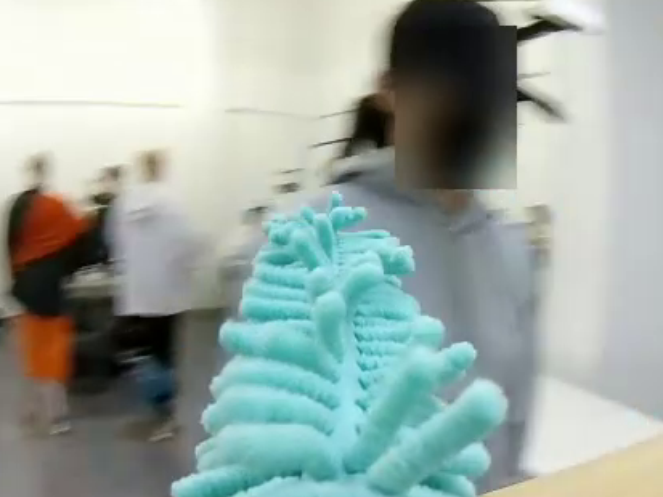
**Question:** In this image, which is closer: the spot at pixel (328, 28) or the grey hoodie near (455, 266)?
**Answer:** The grey hoodie near (455, 266).

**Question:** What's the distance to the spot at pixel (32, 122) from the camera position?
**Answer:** Approx. 19.3 feet.

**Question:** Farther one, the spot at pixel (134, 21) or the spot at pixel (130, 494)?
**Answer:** The spot at pixel (134, 21).

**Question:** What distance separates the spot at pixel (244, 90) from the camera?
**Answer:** Approx. 22.9 feet.

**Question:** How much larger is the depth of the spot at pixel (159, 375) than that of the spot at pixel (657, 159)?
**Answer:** Approx. 4.7 feet.

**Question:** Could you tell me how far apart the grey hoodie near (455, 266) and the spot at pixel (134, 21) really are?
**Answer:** Approx. 21.8 feet.

